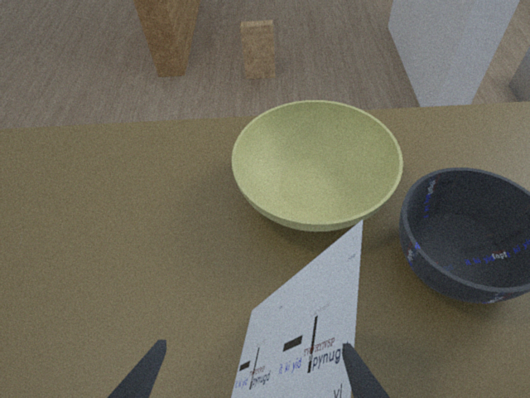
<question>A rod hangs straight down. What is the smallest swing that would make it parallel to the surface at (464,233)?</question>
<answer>approximately 90 degrees</answer>
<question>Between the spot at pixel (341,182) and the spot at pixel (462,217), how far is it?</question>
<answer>approximately 13 cm</answer>
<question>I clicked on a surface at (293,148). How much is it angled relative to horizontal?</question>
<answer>approximately 32 degrees</answer>
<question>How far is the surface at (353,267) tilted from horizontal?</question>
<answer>approximately 66 degrees</answer>
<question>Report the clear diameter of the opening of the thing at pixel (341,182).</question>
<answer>approximately 17 cm</answer>
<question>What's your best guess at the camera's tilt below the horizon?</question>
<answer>approximately 53 degrees</answer>
